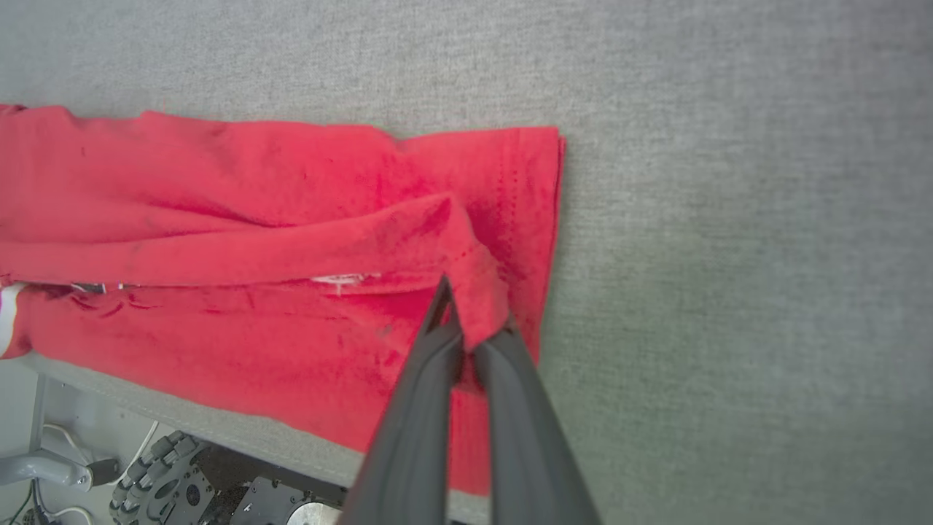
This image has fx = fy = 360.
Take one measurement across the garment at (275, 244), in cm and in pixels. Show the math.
Physical span ≈ 12.5 cm
Opposite edges: (269, 415), (281, 122)
Apparent span = √((281 − 269)² + (415 − 122)²) = 293 px
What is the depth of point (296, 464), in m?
0.16
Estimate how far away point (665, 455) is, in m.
0.11
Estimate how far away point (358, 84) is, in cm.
14.2
